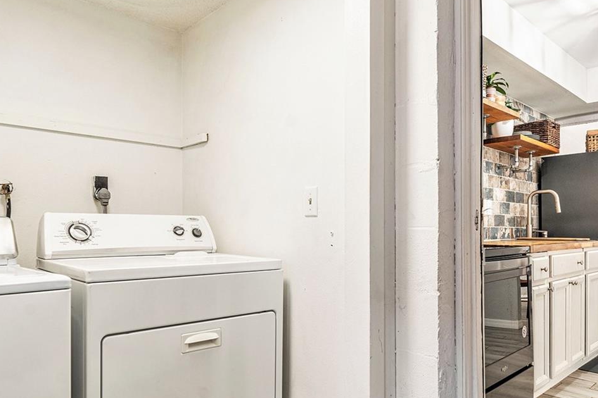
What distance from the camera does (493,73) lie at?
3.15m

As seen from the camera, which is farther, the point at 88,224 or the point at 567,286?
the point at 567,286

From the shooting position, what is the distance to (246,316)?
1673 millimetres

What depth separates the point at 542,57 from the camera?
3.37 m

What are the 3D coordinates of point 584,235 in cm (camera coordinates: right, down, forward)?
(243, 31, 394)

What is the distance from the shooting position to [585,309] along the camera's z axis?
306 cm

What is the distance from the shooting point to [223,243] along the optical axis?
7.21 feet

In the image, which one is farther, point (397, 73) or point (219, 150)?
point (219, 150)

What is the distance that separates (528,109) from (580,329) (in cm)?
202

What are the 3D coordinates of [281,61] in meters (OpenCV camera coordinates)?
(-0.07, -0.55, 1.93)

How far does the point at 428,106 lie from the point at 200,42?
1.47 metres

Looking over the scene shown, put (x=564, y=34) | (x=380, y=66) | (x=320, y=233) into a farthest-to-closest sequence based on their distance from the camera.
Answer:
(x=564, y=34)
(x=320, y=233)
(x=380, y=66)

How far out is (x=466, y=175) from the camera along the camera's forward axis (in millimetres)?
1398

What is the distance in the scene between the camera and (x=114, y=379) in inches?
53.7

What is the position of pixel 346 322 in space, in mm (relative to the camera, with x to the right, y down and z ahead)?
(148, 386, 1440)

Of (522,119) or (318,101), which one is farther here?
(522,119)

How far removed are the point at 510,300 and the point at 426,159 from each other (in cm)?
107

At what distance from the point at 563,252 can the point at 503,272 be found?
0.99m

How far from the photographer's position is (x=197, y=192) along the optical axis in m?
2.41

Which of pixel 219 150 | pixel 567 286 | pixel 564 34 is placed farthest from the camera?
pixel 564 34

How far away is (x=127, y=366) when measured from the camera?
4.56ft

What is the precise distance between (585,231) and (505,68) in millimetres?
1679

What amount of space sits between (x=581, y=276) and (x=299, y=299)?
220 cm
